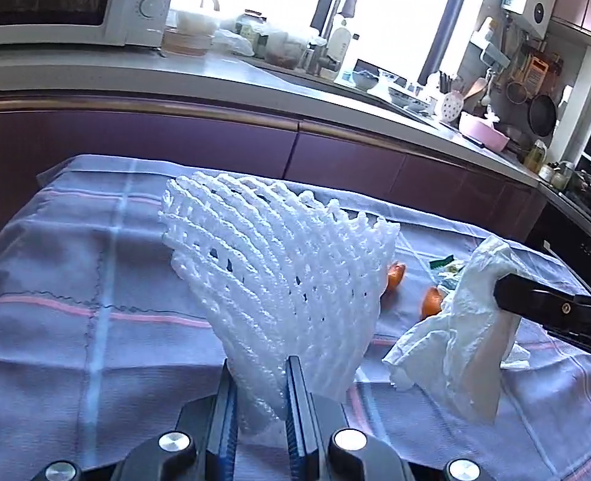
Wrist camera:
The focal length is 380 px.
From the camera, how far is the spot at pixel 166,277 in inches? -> Around 10.1 inches
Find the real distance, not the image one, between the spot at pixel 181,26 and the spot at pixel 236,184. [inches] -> Around 32.3 inches
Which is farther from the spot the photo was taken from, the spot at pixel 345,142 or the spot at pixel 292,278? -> The spot at pixel 345,142
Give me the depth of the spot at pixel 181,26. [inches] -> Around 30.1 inches
